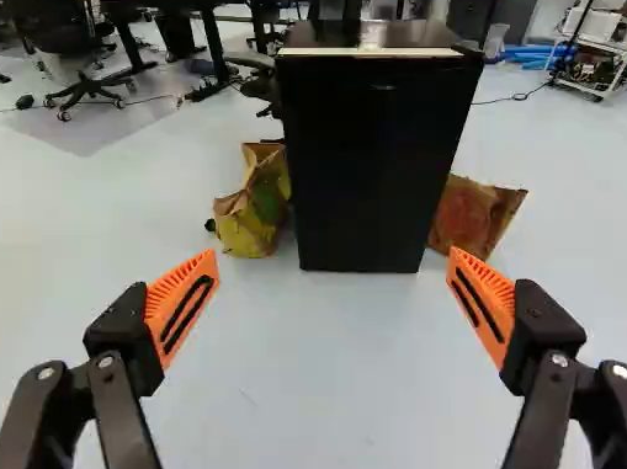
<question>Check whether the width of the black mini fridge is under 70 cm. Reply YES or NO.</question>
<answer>YES</answer>
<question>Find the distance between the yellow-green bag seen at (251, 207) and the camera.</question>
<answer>roughly 113.6 cm</answer>
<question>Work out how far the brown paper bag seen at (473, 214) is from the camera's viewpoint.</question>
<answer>roughly 110.0 cm</answer>
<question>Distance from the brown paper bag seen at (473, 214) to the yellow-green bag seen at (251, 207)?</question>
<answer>roughly 84.2 cm</answer>
